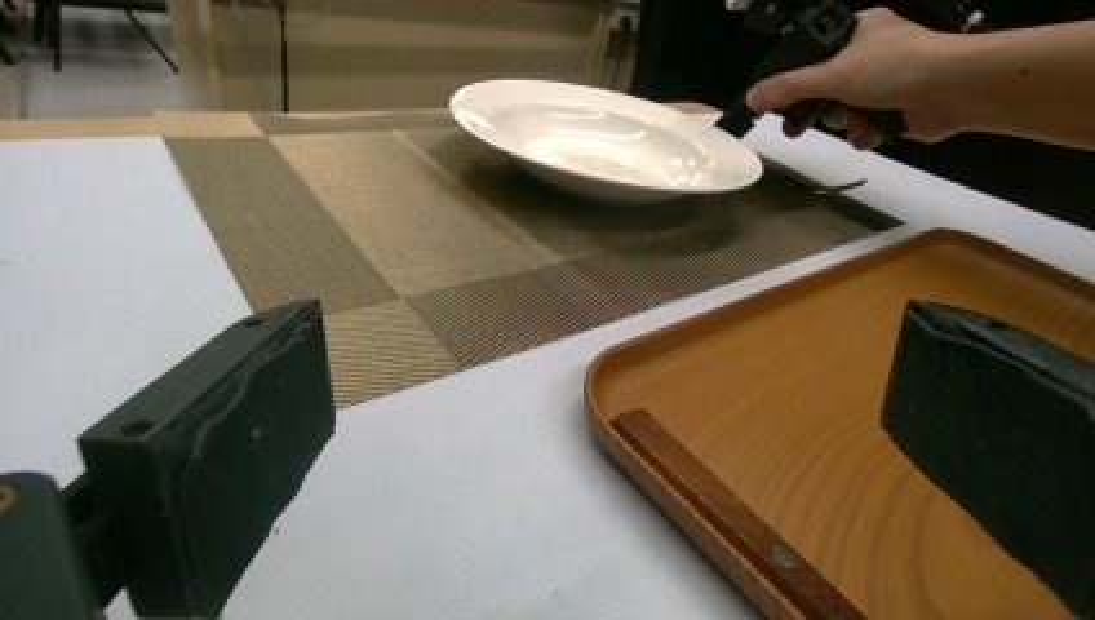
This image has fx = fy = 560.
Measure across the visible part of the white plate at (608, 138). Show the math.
True size ~ 20.0 cm
Opposite edges: (451, 106), (754, 182)
Apparent size = sqrt((754 - 451)**2 + (182 - 106)**2) = 312 px
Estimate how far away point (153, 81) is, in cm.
240.3
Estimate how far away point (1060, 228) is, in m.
0.49
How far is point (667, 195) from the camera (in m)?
0.32
